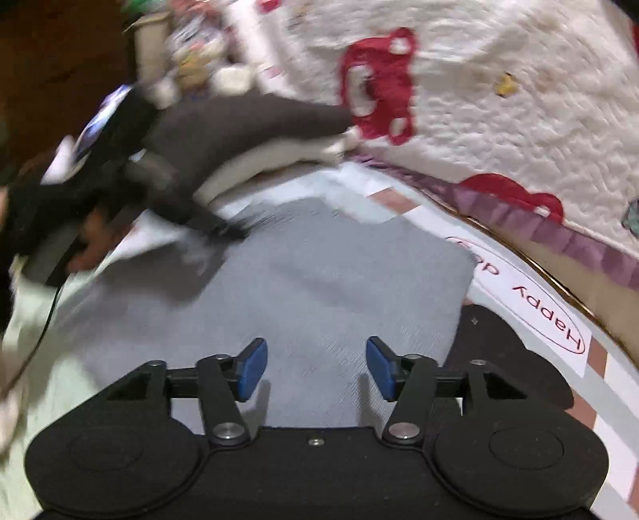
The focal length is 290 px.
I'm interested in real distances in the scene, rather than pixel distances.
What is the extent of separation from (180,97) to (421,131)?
62.4 centimetres

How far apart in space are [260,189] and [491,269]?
0.379 meters

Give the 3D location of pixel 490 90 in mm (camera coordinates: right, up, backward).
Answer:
(266, 282, -328)

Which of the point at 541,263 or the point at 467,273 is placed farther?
the point at 541,263

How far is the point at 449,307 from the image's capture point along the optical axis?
9.77 inches

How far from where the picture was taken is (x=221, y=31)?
2.089 ft

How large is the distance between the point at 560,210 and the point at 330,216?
0.349 meters

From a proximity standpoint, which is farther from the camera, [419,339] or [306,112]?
[306,112]

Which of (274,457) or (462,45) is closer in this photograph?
(274,457)

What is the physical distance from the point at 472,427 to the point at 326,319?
176mm

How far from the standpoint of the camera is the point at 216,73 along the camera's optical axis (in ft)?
2.070

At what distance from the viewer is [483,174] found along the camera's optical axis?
0.407m

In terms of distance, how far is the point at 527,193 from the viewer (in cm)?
35.8

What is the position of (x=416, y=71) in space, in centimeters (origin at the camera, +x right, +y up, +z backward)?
(17.6, 35.5, -40.4)

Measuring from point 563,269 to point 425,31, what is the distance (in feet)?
1.481

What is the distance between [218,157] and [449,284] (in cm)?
33.8

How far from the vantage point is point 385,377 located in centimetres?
9.7

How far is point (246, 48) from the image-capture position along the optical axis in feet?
2.141

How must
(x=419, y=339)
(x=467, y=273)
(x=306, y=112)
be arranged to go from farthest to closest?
(x=306, y=112)
(x=467, y=273)
(x=419, y=339)

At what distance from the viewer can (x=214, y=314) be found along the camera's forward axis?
0.774ft

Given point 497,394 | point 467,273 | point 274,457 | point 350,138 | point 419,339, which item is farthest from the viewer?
point 350,138

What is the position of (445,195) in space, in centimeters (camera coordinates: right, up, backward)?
(23.3, 14.4, -48.5)

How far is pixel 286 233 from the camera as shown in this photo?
304mm
